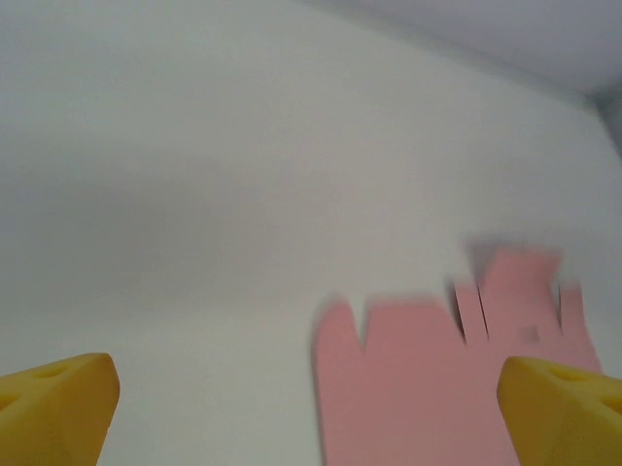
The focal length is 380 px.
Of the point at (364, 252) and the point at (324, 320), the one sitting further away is the point at (364, 252).
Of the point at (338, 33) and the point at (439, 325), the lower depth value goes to the point at (439, 325).
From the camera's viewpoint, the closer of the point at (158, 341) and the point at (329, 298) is the point at (158, 341).
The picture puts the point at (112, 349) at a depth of two hundred nine millimetres.
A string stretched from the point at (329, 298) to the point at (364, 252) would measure fifty-six millimetres.
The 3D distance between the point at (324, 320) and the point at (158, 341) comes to one hundred thirteen millimetres.
